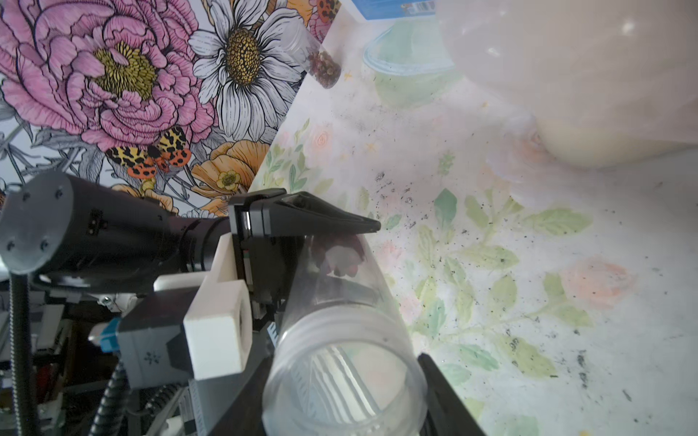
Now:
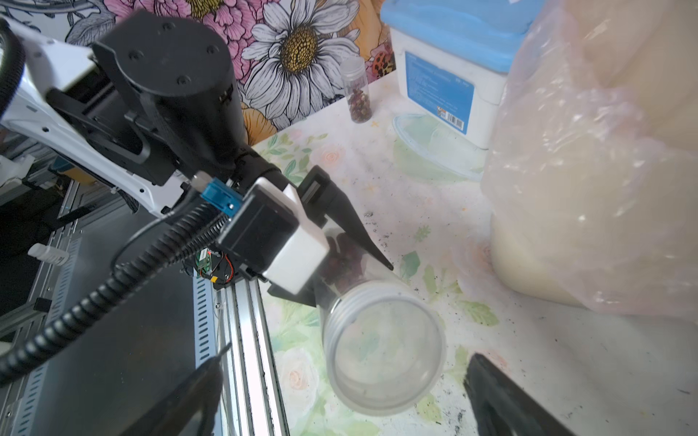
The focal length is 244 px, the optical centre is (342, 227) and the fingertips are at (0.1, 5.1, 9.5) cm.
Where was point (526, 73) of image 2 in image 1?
out of view
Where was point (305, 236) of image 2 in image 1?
[199, 323]
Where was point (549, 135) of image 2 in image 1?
out of view
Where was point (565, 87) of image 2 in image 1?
out of view
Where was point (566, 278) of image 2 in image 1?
[655, 129]
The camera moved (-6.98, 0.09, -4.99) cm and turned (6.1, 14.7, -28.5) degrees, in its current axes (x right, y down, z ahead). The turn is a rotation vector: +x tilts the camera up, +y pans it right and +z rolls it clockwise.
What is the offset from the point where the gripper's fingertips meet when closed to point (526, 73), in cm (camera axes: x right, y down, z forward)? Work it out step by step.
Match in image 1: out of view, so can't triangulate
Depth by eye ≈ 19.9 cm
Right of the camera ≈ 15.0 cm
Down from the camera ≈ -11.7 cm
From the fingertips = (right, down, depth) - fingertips = (15.0, -11.7, 19.9) - (0.1, 5.1, 9.5) = (14.9, -16.8, 10.4) cm
If I closed now, would that point be between the fingertips? no
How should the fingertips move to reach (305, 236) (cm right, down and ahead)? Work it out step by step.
Match in image 1: (199, 323)
Lens distortion: small
Corrected for the turn = (199, 323) rotated by (-6.1, -14.7, 28.5) degrees = (43, 258)
Disparity in x = 43 - 305 = -262 px
Pixels from centre = 43 - 342 = -299 px
Depth = (focal length · move right - pixels from centre · move ahead) / disparity = (244 · (-6.98) - (-299) · (-4.99)) / (-262) = (-1703.12 - 1492.01) / (-262) = -3195.13 / (-262) = 12.2 cm
Right of the camera = (x - centre x) · depth / focal length = (305 - 342) · 12.2 / 244 = -1.8 cm
Down from the camera = (y - centre y) · depth / focal length = (236 - 227) · 12.2 / 244 = 0.5 cm
From the fingertips = (right, down, depth) - fingertips = (-1.8, 0.5, 12.2) - (0.1, 5.1, 9.5) = (-1.9, -4.6, 2.7) cm
If I closed now, would that point be between the fingertips? no
